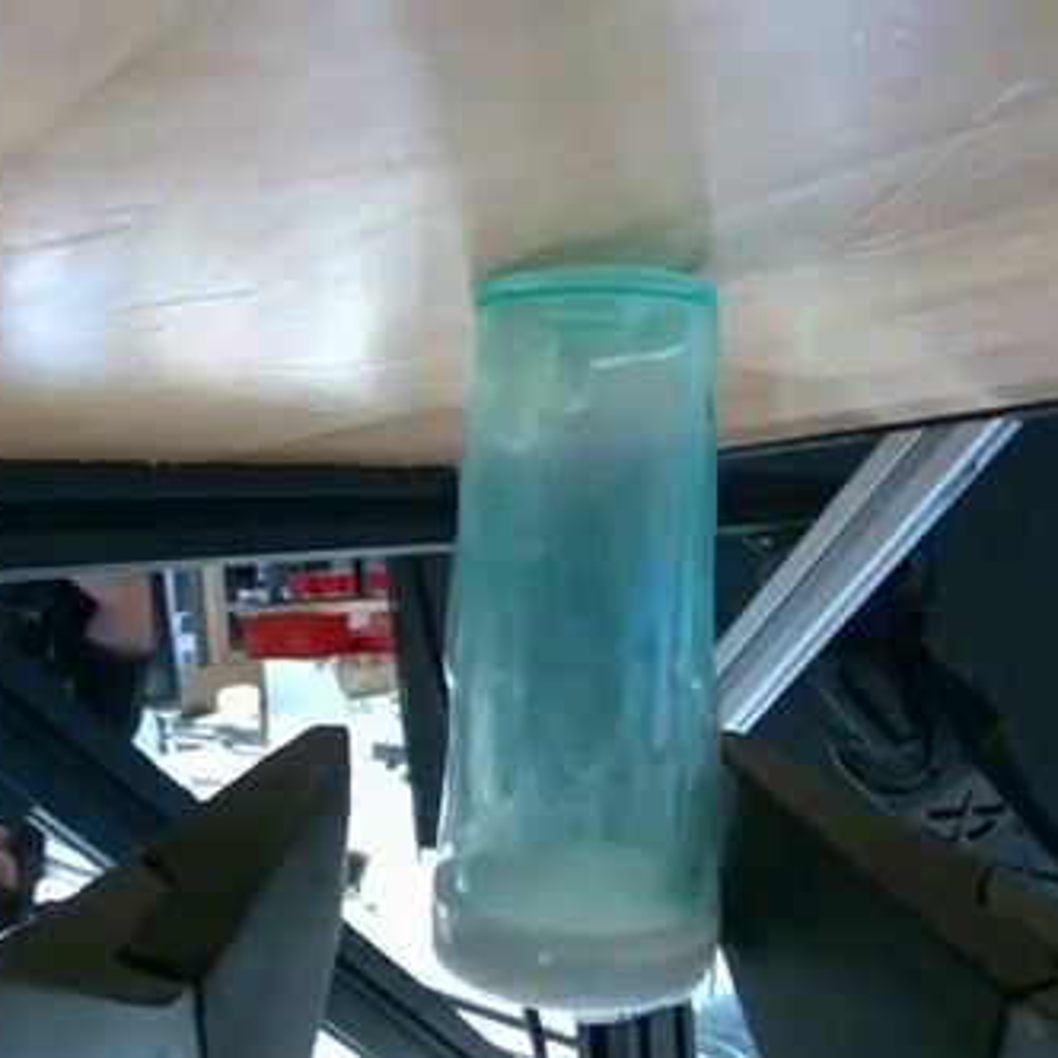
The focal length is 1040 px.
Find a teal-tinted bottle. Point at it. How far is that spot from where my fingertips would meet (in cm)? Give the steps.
Where the fingertips would meet: pixel (516, 763), depth ~ 11.0 cm
Teal-tinted bottle: pixel (587, 623), depth ~ 8.3 cm
Ahead = object depth - fingertip depth = 8.3 - 11.0 = -2.7 cm
Right of the fingertips ~ 0.3 cm
Down from the fingertips ~ -1.6 cm
Total distance = sqrt(ahead**2 + right**2 + down**2) = sqrt((-2.7)**2 + 0.3**2 + (-1.6)**2) = 3.2 cm
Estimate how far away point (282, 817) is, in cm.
7.8
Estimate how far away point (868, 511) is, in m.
0.270
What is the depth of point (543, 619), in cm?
8.4
